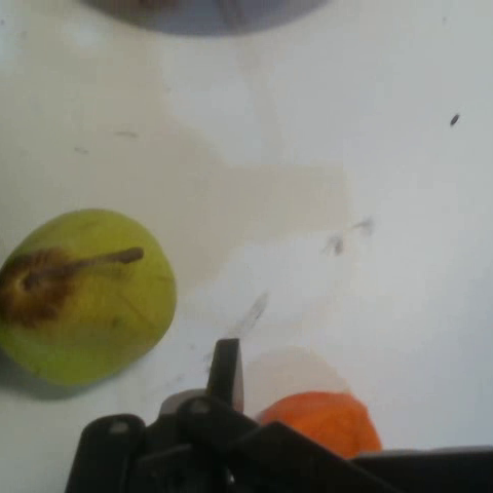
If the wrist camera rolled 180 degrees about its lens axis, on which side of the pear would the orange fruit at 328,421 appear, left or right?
left
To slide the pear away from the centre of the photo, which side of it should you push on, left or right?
right
